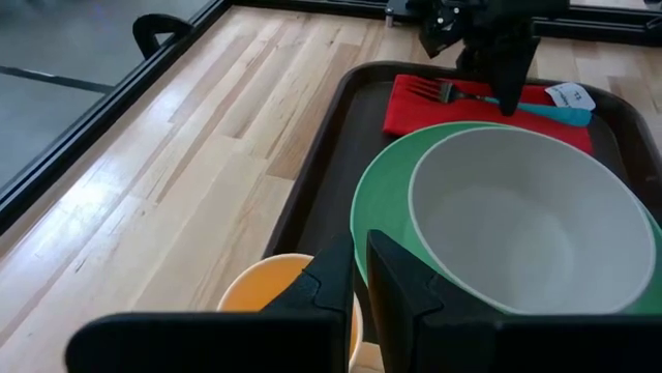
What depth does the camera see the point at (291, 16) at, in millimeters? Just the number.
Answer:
608
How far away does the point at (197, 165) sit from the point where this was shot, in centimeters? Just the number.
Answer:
39.4
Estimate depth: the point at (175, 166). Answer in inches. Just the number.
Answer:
15.6
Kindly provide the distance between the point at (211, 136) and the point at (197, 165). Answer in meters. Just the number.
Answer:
0.050
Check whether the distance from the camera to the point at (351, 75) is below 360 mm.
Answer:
no
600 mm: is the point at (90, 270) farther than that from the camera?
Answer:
no
